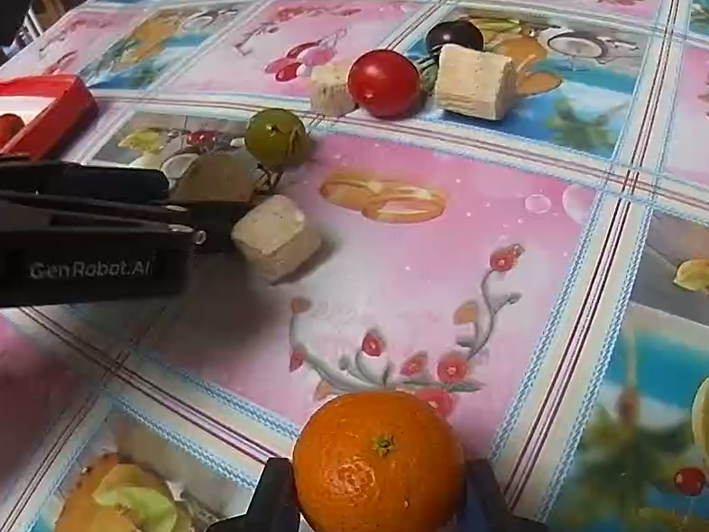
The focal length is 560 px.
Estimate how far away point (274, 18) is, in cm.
34.2
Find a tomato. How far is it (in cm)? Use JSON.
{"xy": [382, 79], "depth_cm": 22.0}
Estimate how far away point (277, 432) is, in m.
0.16
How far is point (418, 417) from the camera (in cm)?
10.9
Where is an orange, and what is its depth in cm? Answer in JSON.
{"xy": [377, 462], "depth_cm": 10.2}
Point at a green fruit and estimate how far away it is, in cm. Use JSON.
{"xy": [277, 141], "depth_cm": 22.0}
